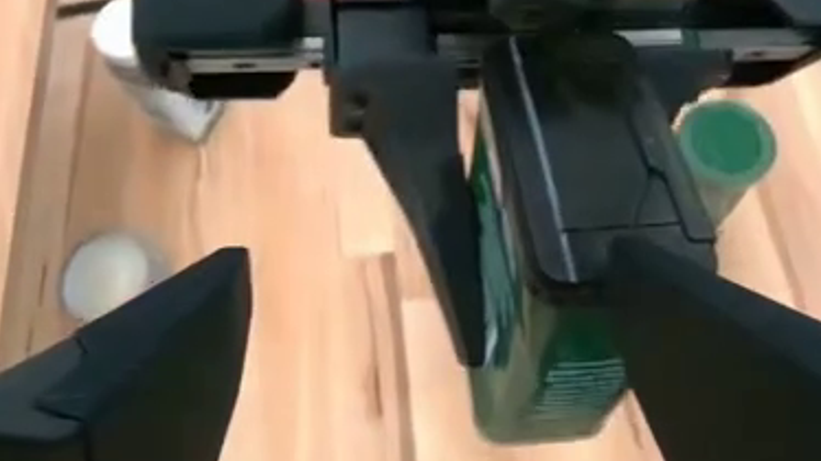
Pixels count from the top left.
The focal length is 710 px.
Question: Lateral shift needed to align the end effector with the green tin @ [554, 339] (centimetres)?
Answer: Close to 2.1 centimetres to the right.

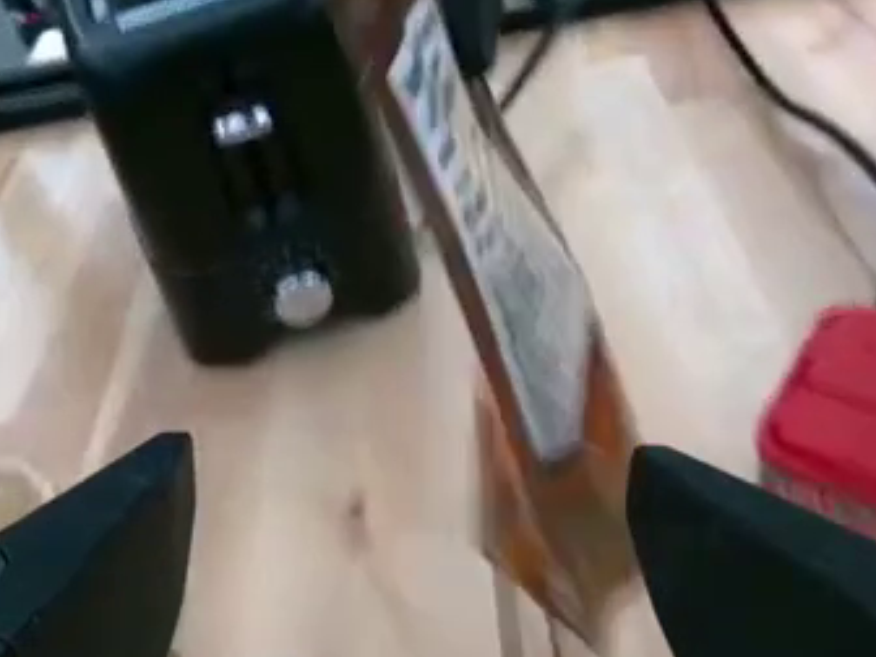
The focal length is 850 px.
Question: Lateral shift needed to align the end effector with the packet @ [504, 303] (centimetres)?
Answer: Close to 1.3 centimetres to the right.

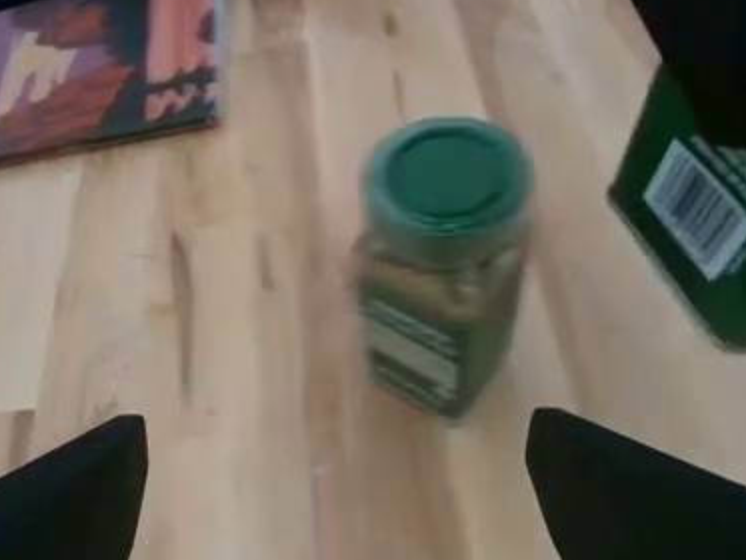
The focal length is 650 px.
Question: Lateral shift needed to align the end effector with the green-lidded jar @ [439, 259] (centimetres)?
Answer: Close to 3.2 centimetres to the right.

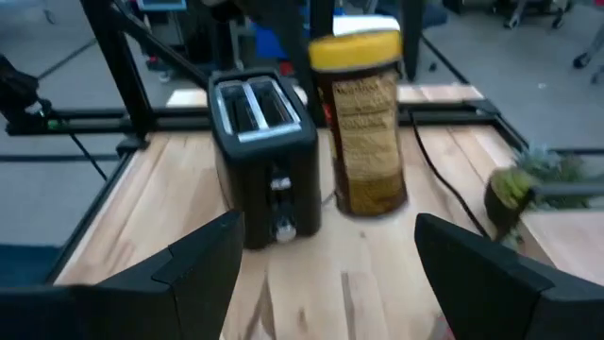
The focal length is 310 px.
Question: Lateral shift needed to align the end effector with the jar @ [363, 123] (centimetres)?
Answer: Close to 2.1 centimetres to the right.

